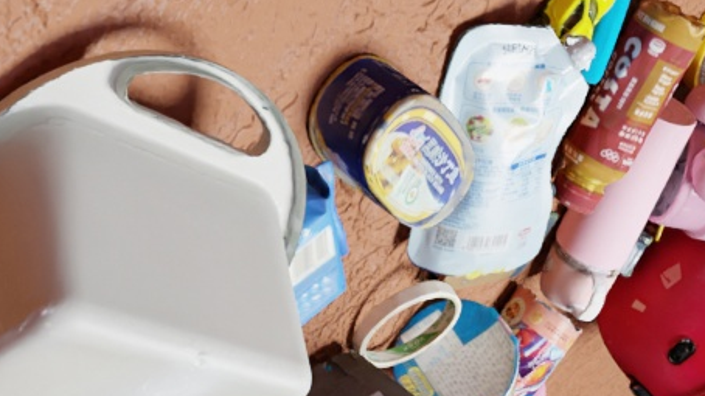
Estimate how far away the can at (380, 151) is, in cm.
87.6
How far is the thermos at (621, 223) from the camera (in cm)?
119.9
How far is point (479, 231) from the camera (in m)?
1.079
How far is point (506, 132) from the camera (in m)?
0.957
